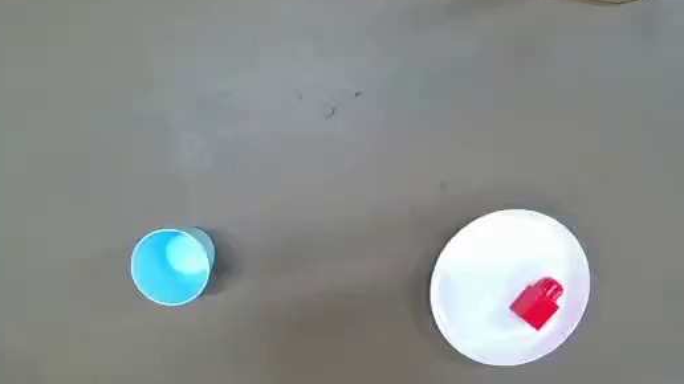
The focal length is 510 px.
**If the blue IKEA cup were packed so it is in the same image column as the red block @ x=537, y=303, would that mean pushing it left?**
no

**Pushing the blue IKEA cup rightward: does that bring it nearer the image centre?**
yes

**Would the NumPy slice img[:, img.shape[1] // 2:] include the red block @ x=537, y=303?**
yes

